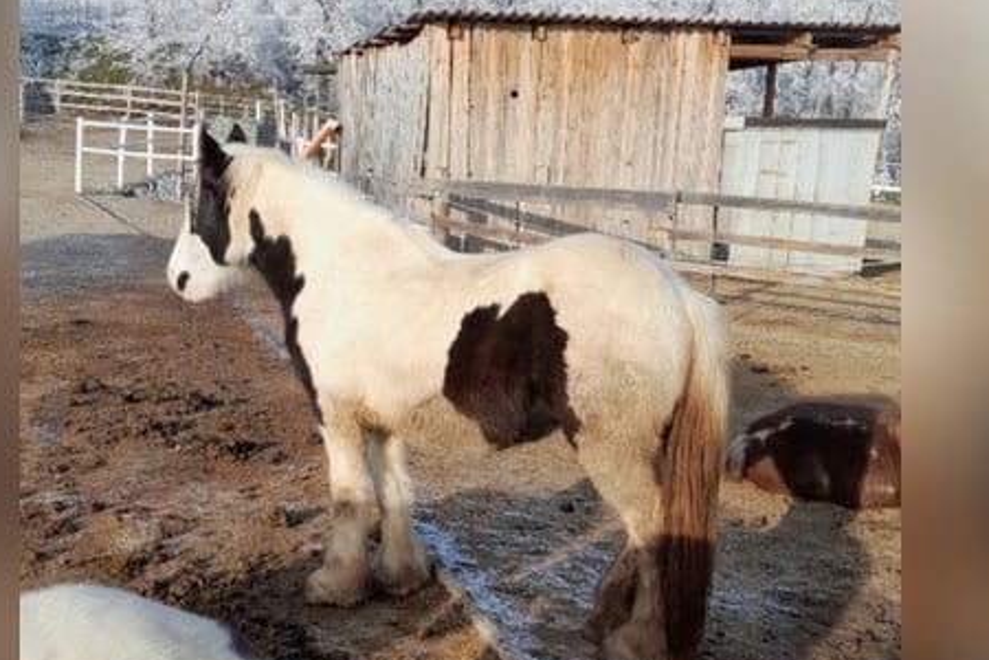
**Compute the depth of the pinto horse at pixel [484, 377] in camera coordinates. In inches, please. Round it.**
Its depth is about 187 inches.

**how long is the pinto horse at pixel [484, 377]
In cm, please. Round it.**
I'd put the pinto horse at pixel [484, 377] at 243 centimeters.

